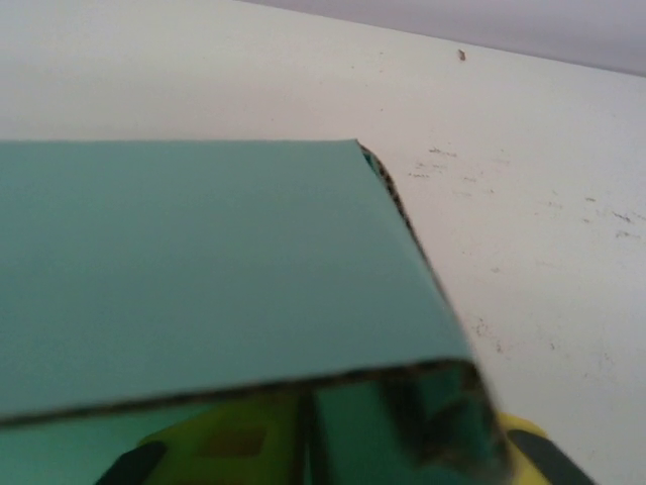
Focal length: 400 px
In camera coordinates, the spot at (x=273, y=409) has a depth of 7 centimeters.
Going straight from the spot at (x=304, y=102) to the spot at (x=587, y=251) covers 23 centimeters.
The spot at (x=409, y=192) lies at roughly 28 centimeters from the camera.
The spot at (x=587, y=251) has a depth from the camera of 27 centimeters.
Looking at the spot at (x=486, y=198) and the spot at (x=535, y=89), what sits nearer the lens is the spot at (x=486, y=198).
